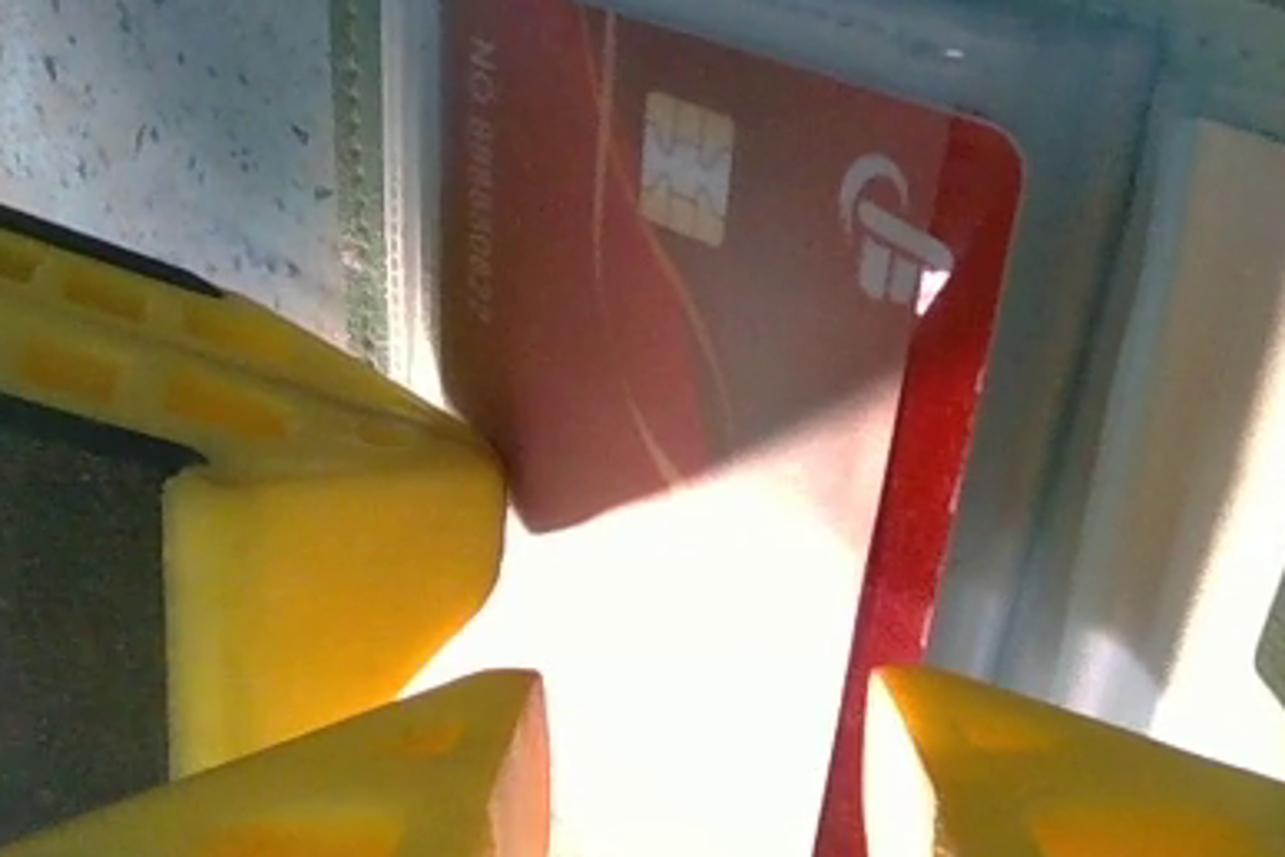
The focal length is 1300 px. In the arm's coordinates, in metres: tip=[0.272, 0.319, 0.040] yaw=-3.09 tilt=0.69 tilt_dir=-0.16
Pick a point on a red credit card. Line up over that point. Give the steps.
Red credit card: at (723, 263)
Going straight down, the gripper lands at: (835, 623)
Error right in the image ≈ -0.009 m
Error up in the image ≈ 0.030 m
Image right, in the arm's axes = (cos(yaw), sin(yaw)) = (cos(-3.09), sin(-3.09)) = (-0.999, -0.052)
Image up, in the arm's axes = (-sin(yaw), cos(yaw)) = (0.052, -0.999)
Move = error right × image right + error up × image up = -0.009 × (-0.999, -0.052) + 0.030 × (0.052, -0.999) = (0.011, -0.030) m
Goal = tip + move = (0.272, 0.319) + (0.011, -0.030) = (0.283, 0.289) m
Distance to move = √(0.011² + (-0.030)²) = 0.032 m
Lined up before moving (within 0.02 m)? 0.032 ≥ 0.02, so no
